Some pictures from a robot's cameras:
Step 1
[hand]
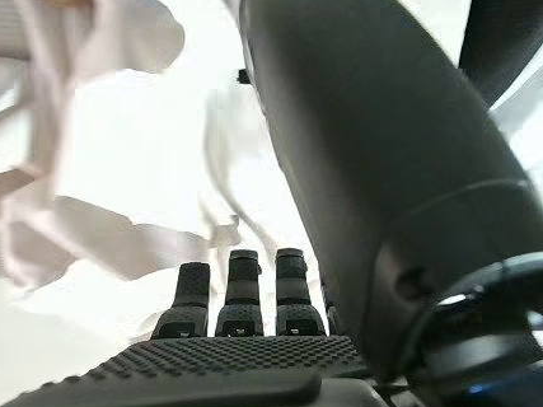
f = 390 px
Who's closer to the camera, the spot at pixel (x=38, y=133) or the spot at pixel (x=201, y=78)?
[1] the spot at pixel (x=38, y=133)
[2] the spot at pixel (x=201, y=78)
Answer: 2
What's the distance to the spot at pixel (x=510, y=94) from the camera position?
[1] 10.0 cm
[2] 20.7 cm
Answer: 2
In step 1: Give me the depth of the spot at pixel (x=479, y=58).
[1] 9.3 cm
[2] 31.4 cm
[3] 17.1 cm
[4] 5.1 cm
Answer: 3
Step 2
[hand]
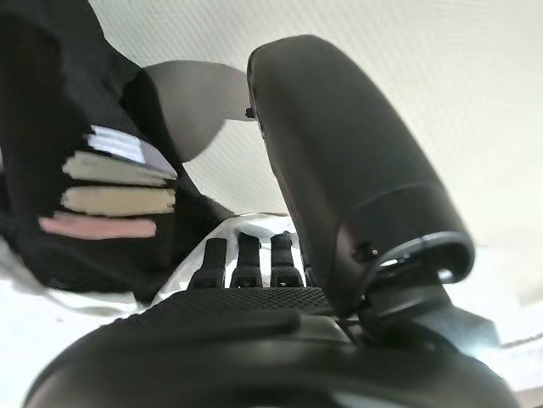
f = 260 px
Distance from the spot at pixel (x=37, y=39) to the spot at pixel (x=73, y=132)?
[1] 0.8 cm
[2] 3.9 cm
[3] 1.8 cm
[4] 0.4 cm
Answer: 2
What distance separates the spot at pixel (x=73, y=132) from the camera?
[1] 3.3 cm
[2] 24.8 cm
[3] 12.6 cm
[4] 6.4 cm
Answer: 3
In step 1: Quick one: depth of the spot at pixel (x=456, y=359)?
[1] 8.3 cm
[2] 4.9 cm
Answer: 2
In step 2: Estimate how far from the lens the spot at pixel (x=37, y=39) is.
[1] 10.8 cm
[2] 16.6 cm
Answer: 1
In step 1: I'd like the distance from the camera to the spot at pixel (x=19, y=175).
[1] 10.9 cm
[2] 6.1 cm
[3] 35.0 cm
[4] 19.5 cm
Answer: 4
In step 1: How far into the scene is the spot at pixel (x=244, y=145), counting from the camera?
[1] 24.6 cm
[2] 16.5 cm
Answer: 2
